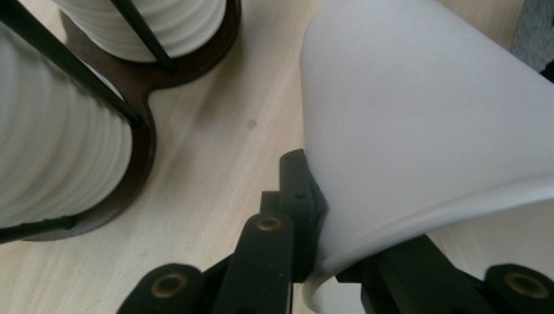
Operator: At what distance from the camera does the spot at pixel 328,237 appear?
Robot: 0.077 meters
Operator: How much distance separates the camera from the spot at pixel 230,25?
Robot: 0.189 meters
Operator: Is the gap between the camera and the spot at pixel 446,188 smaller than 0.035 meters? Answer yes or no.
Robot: no
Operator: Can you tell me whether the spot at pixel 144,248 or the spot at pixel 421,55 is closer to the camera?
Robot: the spot at pixel 421,55
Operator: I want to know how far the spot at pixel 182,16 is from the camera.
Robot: 0.148 meters
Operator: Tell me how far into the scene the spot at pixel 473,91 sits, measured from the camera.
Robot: 0.069 meters
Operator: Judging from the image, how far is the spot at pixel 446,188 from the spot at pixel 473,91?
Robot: 0.026 meters
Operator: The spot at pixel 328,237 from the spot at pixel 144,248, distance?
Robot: 0.141 meters
